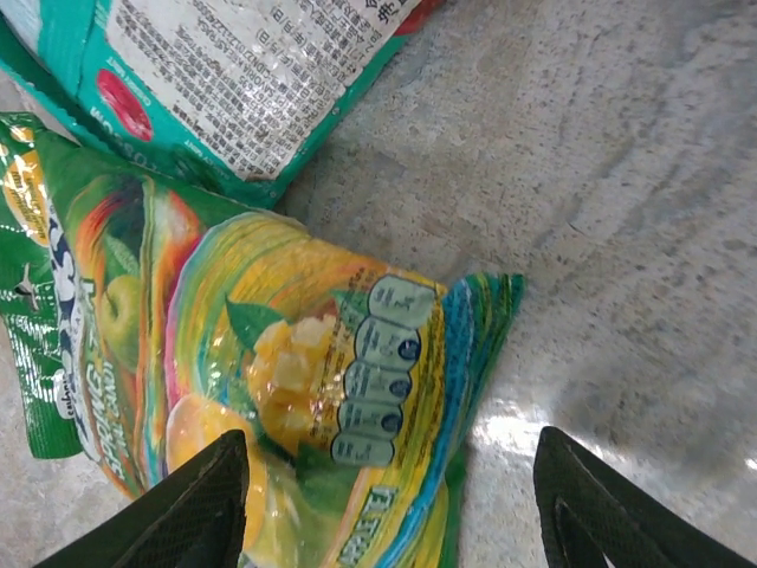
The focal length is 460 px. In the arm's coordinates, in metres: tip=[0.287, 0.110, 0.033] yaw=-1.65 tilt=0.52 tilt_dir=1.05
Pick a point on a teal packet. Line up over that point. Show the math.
Teal packet: pixel (226, 83)
Spot straight below the gripper: (392, 453)
Offset right in the image ≈ -0.039 m
Offset up in the image ≈ 0.075 m
Image right, in the arm's axes = (cos(yaw), sin(yaw)) = (cos(-1.65), sin(-1.65)) = (-0.079, -0.997)
Image up, in the arm's axes = (-sin(yaw), cos(yaw)) = (0.997, -0.079)
Move = offset right × image right + offset up × image up = -0.039 × (-0.079, -0.997) + 0.075 × (0.997, -0.079) = (0.078, 0.033) m
Target = tip + move = (0.287, 0.110) + (0.078, 0.033) = (0.365, 0.143) m
Distance to move = √(0.078² + 0.033²) = 0.085 m
Lined up before the move (within 0.02 m)? 0.085 ≥ 0.02, so no
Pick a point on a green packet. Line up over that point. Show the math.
Green packet: pixel (285, 392)
Spot straight below the gripper: (392, 453)
Offset right in the image ≈ -0.015 m
Offset up in the image ≈ 0.017 m
Image right, in the arm's axes = (cos(yaw), sin(yaw)) = (cos(-1.65), sin(-1.65)) = (-0.079, -0.997)
Image up, in the arm's axes = (-sin(yaw), cos(yaw)) = (0.997, -0.079)
Move = offset right × image right + offset up × image up = -0.015 × (-0.079, -0.997) + 0.017 × (0.997, -0.079) = (0.018, 0.014) m
Target = tip + move = (0.287, 0.110) + (0.018, 0.014) = (0.305, 0.124) m
Distance to move = √(0.018² + 0.014²) = 0.023 m
Lined up before the move (within 0.02 m)? 0.023 ≥ 0.02, so no
